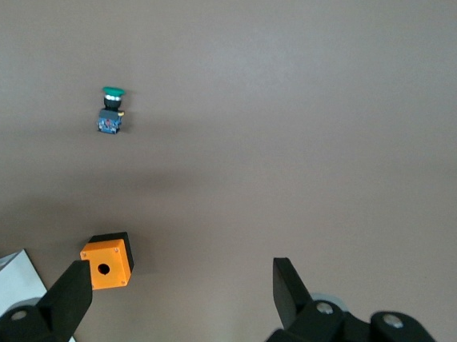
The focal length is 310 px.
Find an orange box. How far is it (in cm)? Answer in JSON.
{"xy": [107, 252], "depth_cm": 55.2}
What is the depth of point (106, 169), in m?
0.587
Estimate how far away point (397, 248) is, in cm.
61.6
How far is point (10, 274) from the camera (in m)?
0.553
